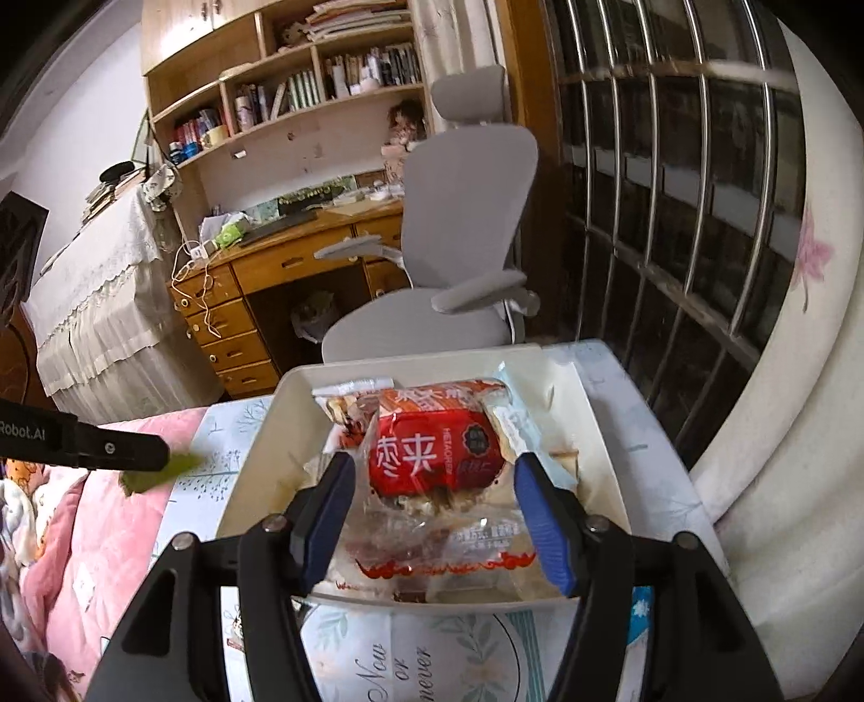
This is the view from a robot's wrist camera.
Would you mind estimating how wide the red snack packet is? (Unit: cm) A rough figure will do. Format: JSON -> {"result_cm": 4}
